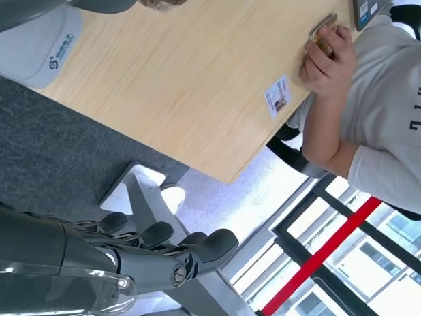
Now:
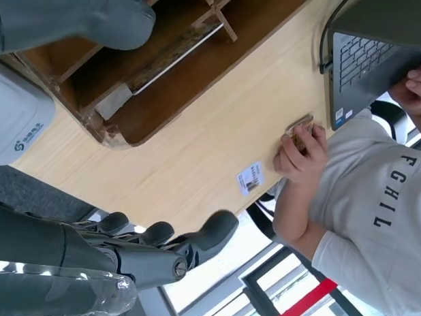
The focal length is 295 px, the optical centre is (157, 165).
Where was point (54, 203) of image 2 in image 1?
[79, 178]
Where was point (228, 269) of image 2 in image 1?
[259, 221]
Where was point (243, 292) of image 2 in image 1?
[275, 242]
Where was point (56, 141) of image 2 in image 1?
[86, 63]
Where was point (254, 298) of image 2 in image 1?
[287, 246]
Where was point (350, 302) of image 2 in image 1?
[382, 232]
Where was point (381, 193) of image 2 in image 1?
[415, 95]
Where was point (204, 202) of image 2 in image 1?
[235, 126]
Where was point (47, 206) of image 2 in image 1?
[73, 181]
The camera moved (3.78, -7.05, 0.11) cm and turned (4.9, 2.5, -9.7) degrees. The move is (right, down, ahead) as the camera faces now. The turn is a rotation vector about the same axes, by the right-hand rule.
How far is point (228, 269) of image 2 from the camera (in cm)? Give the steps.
Same point in image 1: (259, 221)
Lens distortion: small
Without the rotation = (259, 221) rotated by (-4.9, -2.5, 9.7) degrees = (234, 262)
Parallax in y = 262 - 269 = -7 px, too small to triangulate
Depth by eye ≈ 319.4 cm
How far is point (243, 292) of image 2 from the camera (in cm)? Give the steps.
Same point in image 1: (275, 242)
Lens distortion: small
Without the rotation = (275, 242) rotated by (-4.9, -2.5, 9.7) degrees = (247, 286)
Parallax in y = 286 - 292 = -6 px, too small to triangulate
Depth by eye ≈ 345.2 cm
